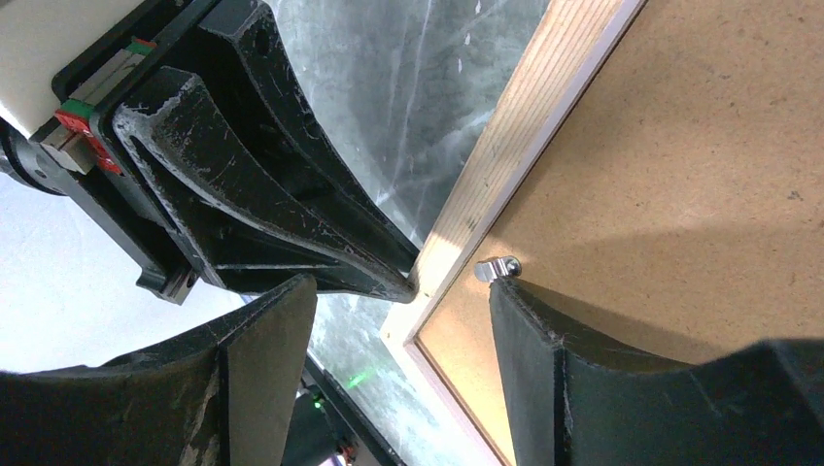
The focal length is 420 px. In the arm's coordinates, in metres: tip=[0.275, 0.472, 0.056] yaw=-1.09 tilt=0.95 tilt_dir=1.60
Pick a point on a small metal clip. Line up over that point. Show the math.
Small metal clip: at (498, 267)
Going straight down, the gripper lands at: (451, 262)
Offset right in the picture ≈ 0.020 m
Offset up in the picture ≈ 0.005 m
Picture right, in the arm's axes = (cos(yaw), sin(yaw)) = (cos(-1.09), sin(-1.09)) = (0.462, -0.887)
Picture up, in the arm's axes = (-sin(yaw), cos(yaw)) = (0.887, 0.462)
Move = offset right × picture right + offset up × picture up = 0.020 × (0.462, -0.887) + 0.005 × (0.887, 0.462) = (0.014, -0.015) m
New position = tip + move = (0.275, 0.472) + (0.014, -0.015) = (0.289, 0.457) m
Length of the move = √(0.014² + (-0.015)²) = 0.021 m
Already lined up (within 0.02 m)? 0.021 ≥ 0.02, so no
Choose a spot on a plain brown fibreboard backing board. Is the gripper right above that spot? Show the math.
Plain brown fibreboard backing board: at (659, 223)
Going straight down, the gripper lands at: (451, 262)
Offset right in the picture ≈ 0.064 m
Offset up in the picture ≈ 0.040 m
Picture right, in the arm's axes = (cos(yaw), sin(yaw)) = (cos(-1.09), sin(-1.09)) = (0.462, -0.887)
Picture up, in the arm's axes = (-sin(yaw), cos(yaw)) = (0.887, 0.462)
Move = offset right × picture right + offset up × picture up = 0.064 × (0.462, -0.887) + 0.040 × (0.887, 0.462) = (0.065, -0.038) m
New position = tip + move = (0.275, 0.472) + (0.065, -0.038) = (0.340, 0.434) m
Length of the move = √(0.065² + (-0.038)²) = 0.075 m
Lined up (within 0.02 m)? 0.075 ≥ 0.02, so no
